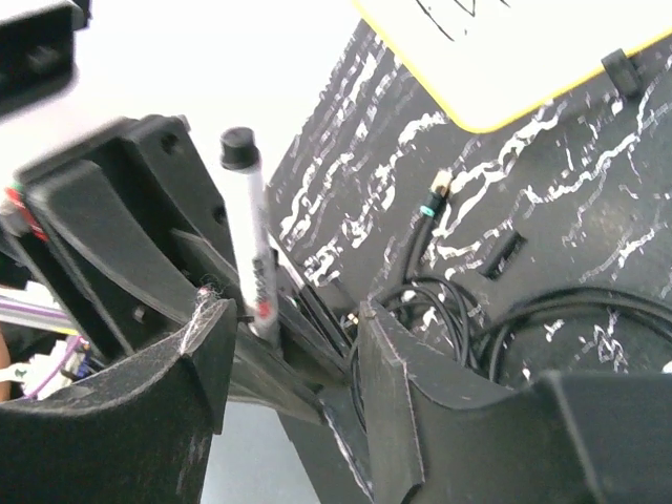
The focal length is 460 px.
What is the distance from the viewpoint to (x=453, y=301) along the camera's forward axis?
0.377m

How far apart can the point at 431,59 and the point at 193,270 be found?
26.7cm

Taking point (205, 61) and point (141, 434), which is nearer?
point (141, 434)

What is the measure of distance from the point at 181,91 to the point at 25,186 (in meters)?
0.568

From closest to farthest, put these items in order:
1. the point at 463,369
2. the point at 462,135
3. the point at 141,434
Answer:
the point at 141,434 → the point at 463,369 → the point at 462,135

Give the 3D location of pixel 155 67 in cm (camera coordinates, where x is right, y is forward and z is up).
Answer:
(-25.0, 62.2, 25.6)

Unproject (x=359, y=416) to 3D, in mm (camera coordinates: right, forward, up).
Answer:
(21, 406, -147)

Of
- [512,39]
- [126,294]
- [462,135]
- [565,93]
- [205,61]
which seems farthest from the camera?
[205,61]

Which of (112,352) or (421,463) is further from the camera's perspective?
(112,352)

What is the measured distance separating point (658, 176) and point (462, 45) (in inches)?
6.25

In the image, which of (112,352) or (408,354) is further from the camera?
(112,352)

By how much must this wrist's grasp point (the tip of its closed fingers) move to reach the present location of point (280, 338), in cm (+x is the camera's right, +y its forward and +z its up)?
(-0.7, 2.2, -1.3)

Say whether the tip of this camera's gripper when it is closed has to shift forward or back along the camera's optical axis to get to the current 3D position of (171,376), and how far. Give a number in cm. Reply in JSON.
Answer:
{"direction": "back", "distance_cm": 6.6}

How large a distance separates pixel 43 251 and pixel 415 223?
33.7cm

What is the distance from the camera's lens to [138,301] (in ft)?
0.572

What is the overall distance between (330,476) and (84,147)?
372mm

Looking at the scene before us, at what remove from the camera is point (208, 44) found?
63.5cm

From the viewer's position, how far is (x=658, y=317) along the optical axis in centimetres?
25.9

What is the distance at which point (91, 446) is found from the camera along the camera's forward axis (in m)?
0.049

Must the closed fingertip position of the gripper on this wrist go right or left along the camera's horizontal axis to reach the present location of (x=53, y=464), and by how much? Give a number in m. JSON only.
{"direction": "left", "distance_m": 0.016}

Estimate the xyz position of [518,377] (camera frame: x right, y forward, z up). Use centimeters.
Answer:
(12.6, 31.8, -8.7)

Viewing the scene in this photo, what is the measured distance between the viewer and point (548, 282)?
1.059 feet

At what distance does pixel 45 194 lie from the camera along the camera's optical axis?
0.442ft

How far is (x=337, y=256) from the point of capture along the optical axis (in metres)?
0.521

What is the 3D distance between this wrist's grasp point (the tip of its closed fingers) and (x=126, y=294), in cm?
6.9

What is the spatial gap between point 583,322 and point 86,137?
297 millimetres

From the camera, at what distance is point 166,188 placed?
0.162 m
